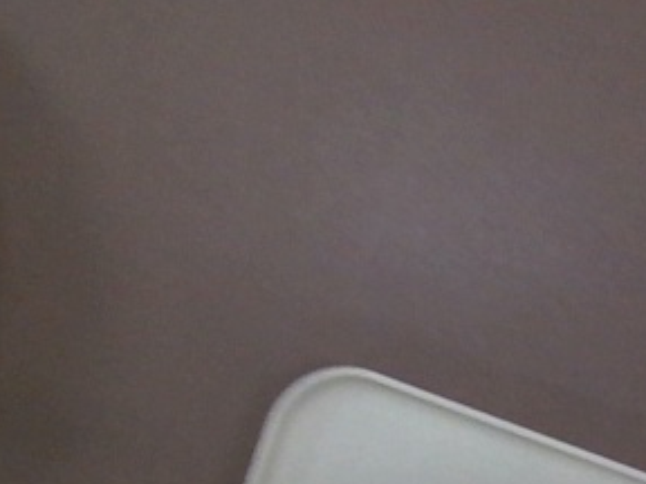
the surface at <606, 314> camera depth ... 33.2 centimeters.
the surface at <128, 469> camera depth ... 37.2 centimeters.
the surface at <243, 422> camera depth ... 36.2 centimeters.
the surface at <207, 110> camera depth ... 38.4 centimeters.
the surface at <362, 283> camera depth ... 35.8 centimeters.
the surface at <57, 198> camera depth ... 39.4 centimeters.
